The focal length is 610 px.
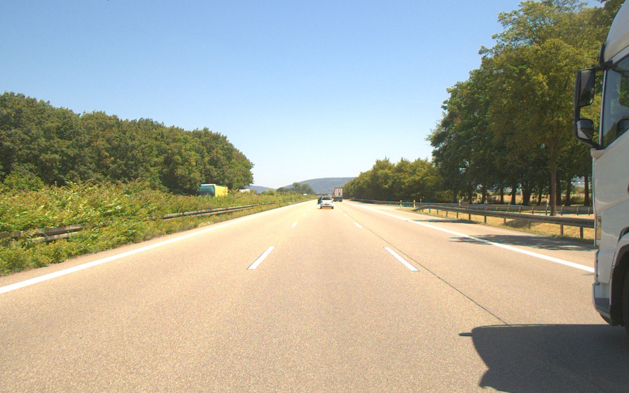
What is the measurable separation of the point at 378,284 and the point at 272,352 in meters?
4.81

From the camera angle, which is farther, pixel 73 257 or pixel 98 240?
pixel 98 240

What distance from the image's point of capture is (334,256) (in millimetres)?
15885

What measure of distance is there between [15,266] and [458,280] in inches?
344

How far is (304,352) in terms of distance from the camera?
610 centimetres

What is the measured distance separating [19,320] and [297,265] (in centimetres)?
694

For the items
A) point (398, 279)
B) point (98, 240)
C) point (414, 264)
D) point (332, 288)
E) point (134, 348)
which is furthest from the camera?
point (98, 240)

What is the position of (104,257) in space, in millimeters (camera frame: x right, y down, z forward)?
(-5275, 1458, 15568)

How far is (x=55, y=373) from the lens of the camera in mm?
5363

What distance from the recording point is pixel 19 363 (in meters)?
5.78

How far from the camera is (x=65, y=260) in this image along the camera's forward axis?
560 inches

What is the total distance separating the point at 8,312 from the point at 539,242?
17.4 meters

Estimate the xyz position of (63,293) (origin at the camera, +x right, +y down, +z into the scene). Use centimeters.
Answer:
(-395, 146, 975)

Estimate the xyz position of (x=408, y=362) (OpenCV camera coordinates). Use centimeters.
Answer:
(89, 149, 570)

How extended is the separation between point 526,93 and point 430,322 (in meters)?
34.1

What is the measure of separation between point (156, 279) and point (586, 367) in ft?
26.5

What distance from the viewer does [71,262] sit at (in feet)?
46.9

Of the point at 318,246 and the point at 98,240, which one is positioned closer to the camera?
the point at 98,240

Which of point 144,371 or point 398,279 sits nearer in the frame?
point 144,371

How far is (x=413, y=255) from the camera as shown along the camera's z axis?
16.2 m

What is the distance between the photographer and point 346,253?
1683 centimetres

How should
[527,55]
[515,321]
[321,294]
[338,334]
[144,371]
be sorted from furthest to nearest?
[527,55]
[321,294]
[515,321]
[338,334]
[144,371]

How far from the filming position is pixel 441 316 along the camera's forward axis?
25.8 feet
